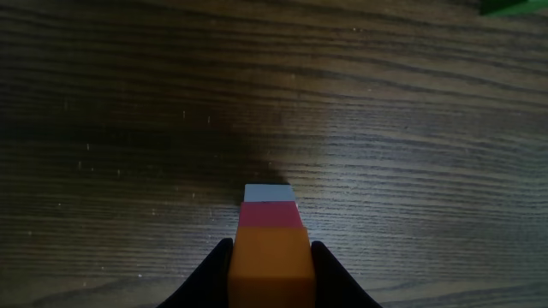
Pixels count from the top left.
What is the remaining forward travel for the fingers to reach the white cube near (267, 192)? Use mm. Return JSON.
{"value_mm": 50}
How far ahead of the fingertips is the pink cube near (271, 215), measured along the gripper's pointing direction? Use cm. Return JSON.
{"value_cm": 2.4}
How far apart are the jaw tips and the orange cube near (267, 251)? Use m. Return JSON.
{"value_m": 0.010}
